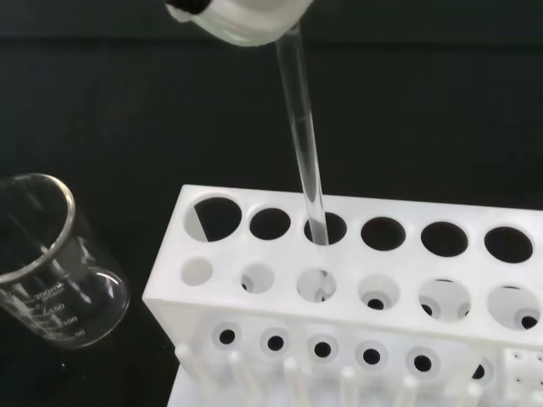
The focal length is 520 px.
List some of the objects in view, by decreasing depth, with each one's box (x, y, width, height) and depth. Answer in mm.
1. glass beaker: [0, 174, 130, 174]; 270 mm
2. white test tube rack: [143, 186, 400, 221]; 228 mm

